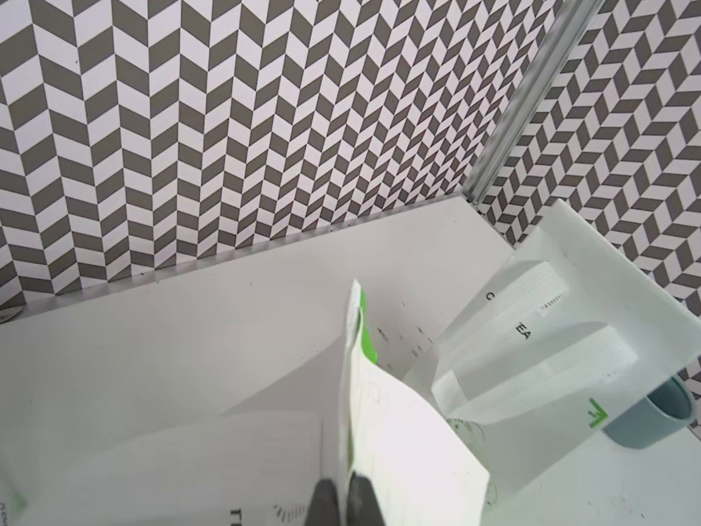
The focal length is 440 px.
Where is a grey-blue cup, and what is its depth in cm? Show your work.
Position in the image: (667, 412)
Edge pixels: (618, 443), (690, 393)
Span in pixels = sqrt((690 - 618)^2 + (443 - 393)^2) = 88 px
True span: about 9.3 cm
Depth = focal length * true span / span in pixels = 440 * 9.3 / 88 = 46.5 cm
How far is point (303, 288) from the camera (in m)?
0.537
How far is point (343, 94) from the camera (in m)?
0.486
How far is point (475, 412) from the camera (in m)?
0.328
